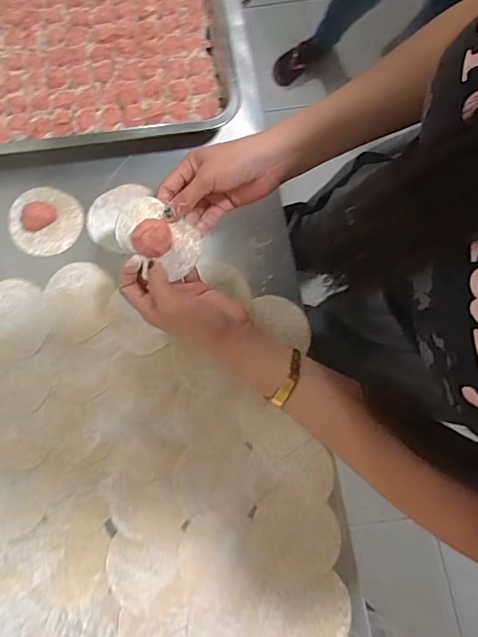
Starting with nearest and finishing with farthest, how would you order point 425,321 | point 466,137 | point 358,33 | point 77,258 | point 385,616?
1. point 466,137
2. point 425,321
3. point 77,258
4. point 385,616
5. point 358,33

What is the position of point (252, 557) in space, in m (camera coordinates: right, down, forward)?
(0.001, 0.220, 0.498)

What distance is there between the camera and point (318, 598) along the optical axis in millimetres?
506

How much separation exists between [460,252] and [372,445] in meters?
0.174

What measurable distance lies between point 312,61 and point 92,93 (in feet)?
3.775

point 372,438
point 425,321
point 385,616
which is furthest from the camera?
point 385,616

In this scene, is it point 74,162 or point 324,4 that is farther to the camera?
point 324,4

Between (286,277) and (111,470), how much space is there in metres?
0.278

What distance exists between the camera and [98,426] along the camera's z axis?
0.474 meters

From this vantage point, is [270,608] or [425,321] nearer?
[425,321]

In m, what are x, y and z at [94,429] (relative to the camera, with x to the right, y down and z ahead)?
(-0.159, 0.107, 0.473)

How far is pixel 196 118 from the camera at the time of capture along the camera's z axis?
1.564 feet

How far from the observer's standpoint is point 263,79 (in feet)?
4.461

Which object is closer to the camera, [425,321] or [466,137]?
[466,137]

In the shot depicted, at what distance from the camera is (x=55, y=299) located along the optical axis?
47.1 centimetres

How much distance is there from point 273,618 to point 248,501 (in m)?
0.102

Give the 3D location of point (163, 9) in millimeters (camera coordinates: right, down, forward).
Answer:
(-95, -390, 478)

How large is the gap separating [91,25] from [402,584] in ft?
3.718

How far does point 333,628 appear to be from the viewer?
50.5 cm

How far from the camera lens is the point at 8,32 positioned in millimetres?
444

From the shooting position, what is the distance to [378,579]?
1041 millimetres

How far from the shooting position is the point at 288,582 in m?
0.502

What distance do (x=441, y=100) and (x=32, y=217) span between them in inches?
15.98
